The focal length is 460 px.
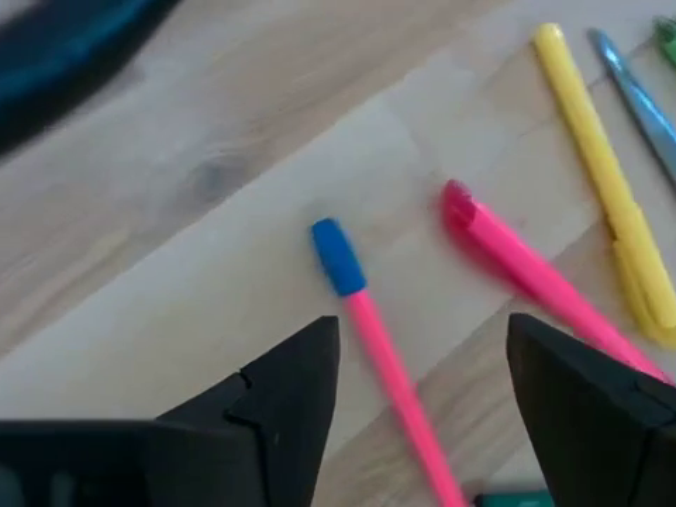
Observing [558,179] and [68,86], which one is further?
[558,179]

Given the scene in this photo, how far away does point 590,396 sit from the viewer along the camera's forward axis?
2.63 inches

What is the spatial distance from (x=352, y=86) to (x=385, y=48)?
1.8 cm

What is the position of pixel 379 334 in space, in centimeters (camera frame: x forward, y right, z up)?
(15.0, 1.4, -2.7)

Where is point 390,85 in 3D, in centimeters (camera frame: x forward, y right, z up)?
(15.8, 1.9, 5.8)

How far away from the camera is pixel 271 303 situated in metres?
0.150

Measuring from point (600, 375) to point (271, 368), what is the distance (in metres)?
0.054

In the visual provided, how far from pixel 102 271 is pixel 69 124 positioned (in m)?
0.044

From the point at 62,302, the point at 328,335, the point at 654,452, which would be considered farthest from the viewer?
the point at 62,302

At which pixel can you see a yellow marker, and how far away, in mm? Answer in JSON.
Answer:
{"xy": [607, 185], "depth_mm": 163}

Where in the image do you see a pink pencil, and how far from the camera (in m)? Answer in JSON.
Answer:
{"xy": [355, 288], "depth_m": 0.148}

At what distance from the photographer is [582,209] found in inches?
6.63

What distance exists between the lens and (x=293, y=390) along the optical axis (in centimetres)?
7.1

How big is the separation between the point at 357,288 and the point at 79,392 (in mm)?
88

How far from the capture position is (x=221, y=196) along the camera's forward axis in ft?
0.488

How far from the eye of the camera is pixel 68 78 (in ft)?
0.469

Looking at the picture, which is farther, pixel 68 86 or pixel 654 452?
pixel 68 86

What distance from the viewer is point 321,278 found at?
15.3 cm

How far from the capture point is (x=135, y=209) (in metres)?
0.145

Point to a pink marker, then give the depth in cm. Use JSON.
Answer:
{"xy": [537, 283], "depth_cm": 15.6}
